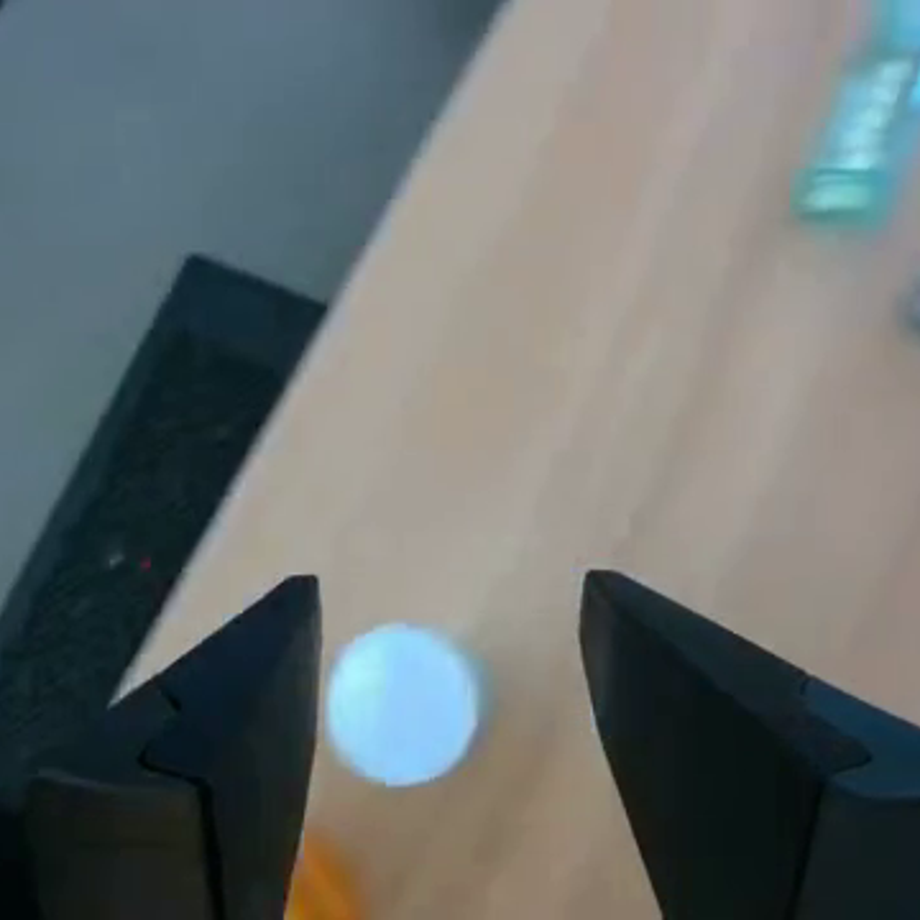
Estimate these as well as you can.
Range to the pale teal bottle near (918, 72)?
21 centimeters

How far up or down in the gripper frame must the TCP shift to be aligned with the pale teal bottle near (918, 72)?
8 centimeters up

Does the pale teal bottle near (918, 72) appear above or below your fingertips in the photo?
Above

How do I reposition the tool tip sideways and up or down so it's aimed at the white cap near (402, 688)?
1 centimeter left, 3 centimeters down

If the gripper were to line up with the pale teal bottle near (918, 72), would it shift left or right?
Right

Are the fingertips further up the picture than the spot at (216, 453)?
No

